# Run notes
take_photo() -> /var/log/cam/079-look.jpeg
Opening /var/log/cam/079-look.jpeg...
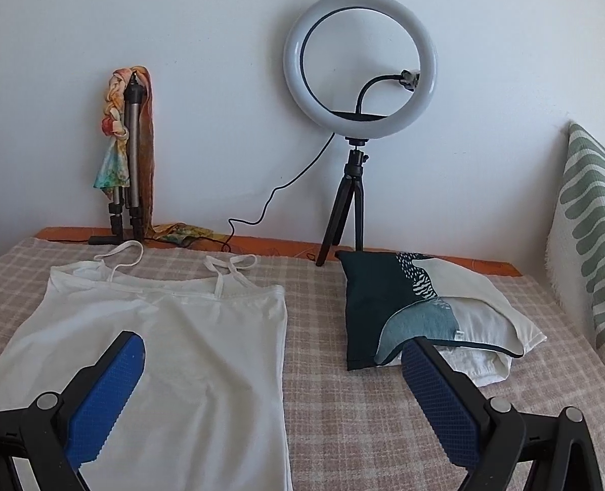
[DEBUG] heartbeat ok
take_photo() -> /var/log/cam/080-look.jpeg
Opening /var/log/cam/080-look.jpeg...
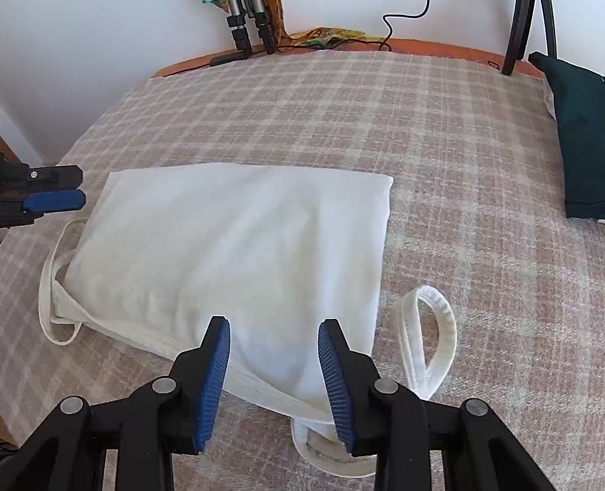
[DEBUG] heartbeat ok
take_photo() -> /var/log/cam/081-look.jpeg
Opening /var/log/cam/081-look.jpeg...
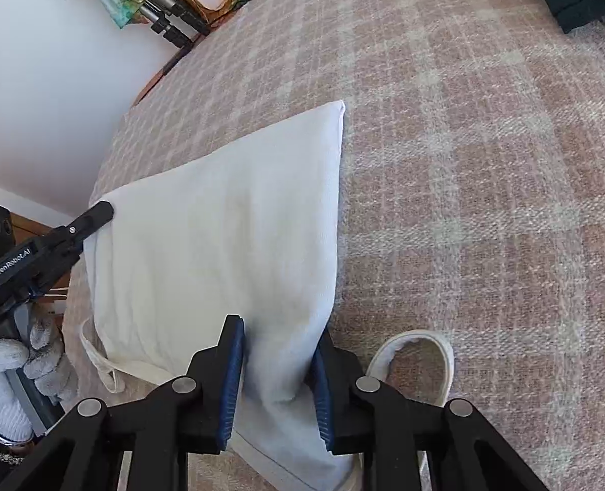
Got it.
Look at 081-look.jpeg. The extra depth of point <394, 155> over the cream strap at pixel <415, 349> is 3.4 cm.
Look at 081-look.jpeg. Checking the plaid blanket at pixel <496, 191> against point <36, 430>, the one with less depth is the plaid blanket at pixel <496, 191>.
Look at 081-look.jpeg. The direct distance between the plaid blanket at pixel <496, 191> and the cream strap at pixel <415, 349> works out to 7.0 cm.
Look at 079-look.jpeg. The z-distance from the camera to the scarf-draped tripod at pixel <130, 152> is 46.8 cm.
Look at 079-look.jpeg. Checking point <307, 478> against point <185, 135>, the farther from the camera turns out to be point <185, 135>.
